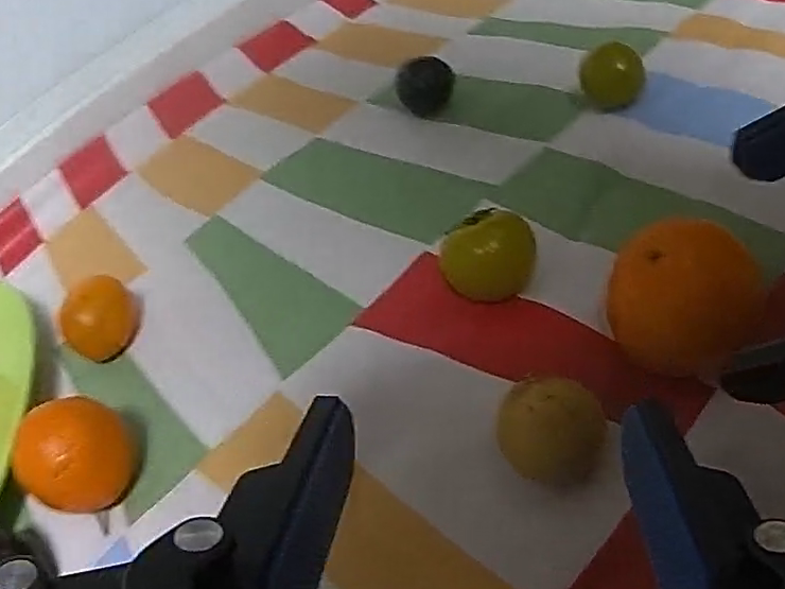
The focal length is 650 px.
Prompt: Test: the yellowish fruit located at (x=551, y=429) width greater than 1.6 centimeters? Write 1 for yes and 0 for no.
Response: 1

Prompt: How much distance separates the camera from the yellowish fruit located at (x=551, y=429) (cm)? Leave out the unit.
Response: 14.0

